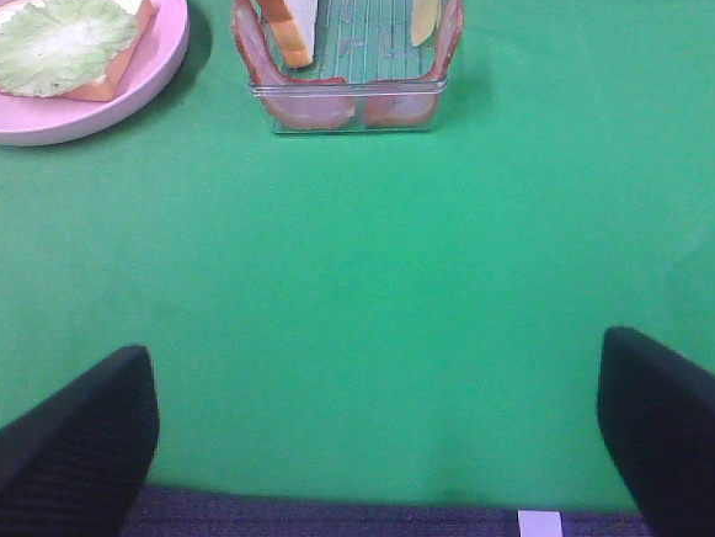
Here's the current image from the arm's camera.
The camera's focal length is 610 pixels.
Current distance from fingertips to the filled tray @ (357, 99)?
30.4 centimetres

